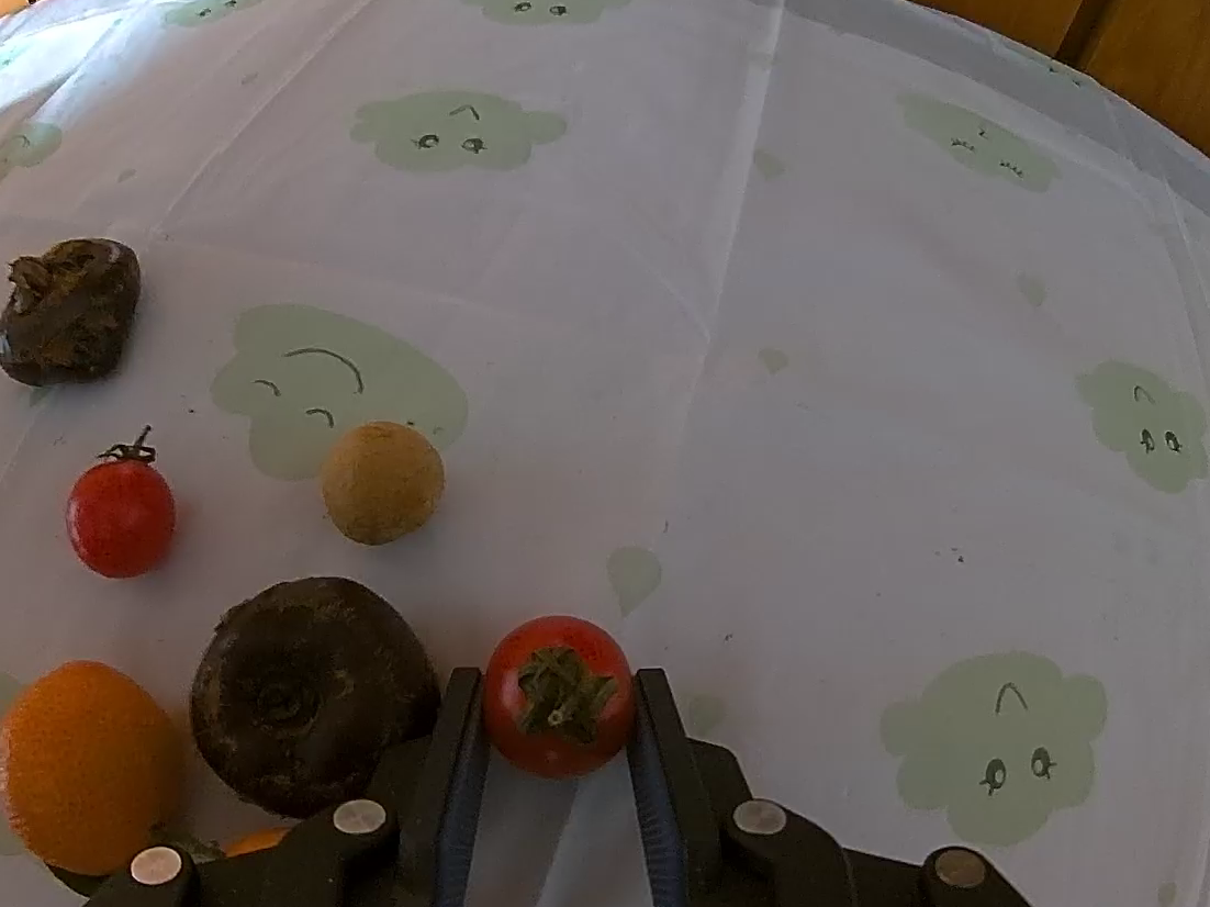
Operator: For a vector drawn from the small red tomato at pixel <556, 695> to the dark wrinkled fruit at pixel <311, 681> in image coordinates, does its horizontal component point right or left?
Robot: left
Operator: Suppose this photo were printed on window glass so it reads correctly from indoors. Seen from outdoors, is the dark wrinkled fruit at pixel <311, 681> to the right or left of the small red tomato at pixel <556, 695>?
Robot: right
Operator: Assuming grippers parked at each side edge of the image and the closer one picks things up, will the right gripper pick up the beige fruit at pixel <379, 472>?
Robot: no
